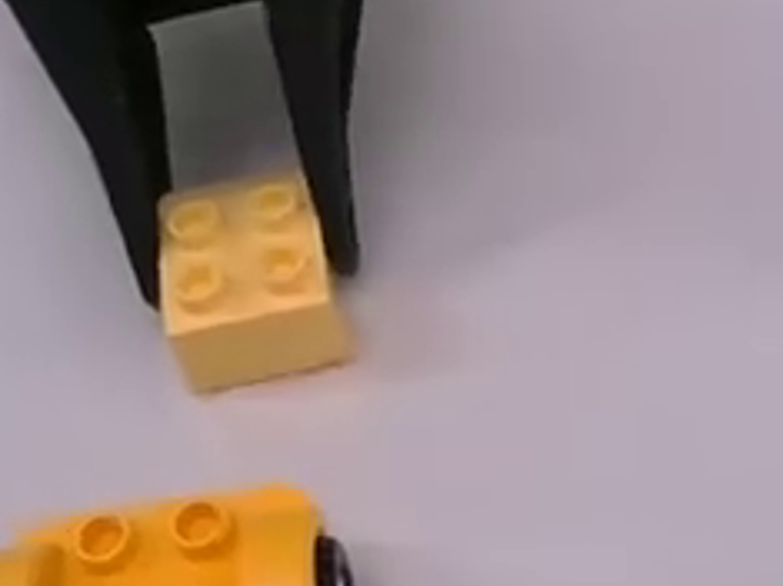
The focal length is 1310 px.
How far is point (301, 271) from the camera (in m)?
0.242
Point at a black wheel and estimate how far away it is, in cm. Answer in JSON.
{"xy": [334, 574], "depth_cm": 19.9}
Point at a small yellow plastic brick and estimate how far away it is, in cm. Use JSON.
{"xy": [251, 314], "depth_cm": 24.2}
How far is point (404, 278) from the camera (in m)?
0.268
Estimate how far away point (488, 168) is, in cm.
28.3
